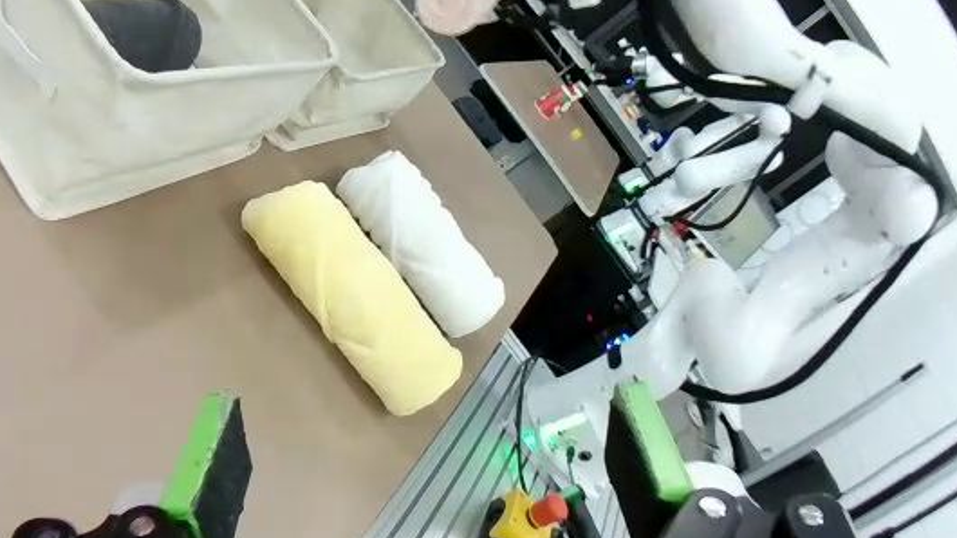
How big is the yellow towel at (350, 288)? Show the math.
True span ≈ 21.5 cm
Edges: (275, 191), (435, 398)
Span in the image = √((435 − 275)² + (398 − 191)²) = 262 px
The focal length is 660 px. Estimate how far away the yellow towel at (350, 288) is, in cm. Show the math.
Depth = focal length × true span ÷ span in the image = 660 × 21.5 ÷ 262 = 54.2 cm
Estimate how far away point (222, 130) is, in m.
0.504
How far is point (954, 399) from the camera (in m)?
2.418
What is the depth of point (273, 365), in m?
0.490
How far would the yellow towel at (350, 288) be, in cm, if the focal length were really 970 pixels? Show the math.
Depth = focal length × true span ÷ span in the image = 970 × 21.5 ÷ 262 = 79.6 cm
